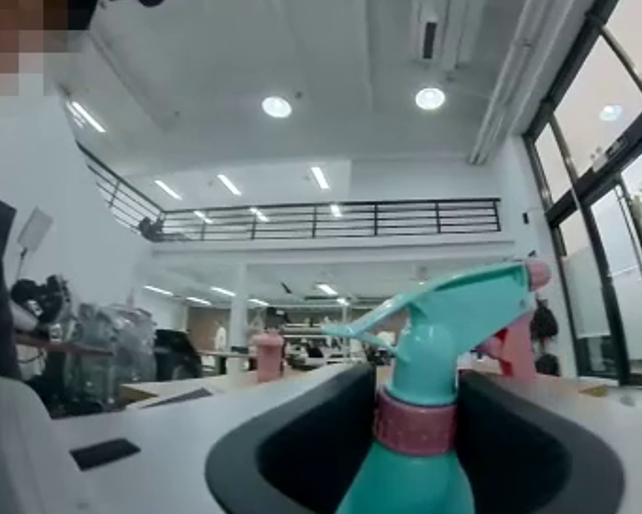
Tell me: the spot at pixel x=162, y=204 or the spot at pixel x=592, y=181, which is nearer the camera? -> spot at pixel x=592, y=181
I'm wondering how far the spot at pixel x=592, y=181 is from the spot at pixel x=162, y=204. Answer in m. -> 8.43
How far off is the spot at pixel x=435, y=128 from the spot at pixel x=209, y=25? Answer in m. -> 4.26
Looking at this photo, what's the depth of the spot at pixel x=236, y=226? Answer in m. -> 6.27
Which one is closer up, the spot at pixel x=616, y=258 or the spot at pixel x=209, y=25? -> spot at pixel x=616, y=258
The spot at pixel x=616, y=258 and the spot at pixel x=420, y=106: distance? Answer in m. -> 3.78
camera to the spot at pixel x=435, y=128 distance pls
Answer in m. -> 4.78
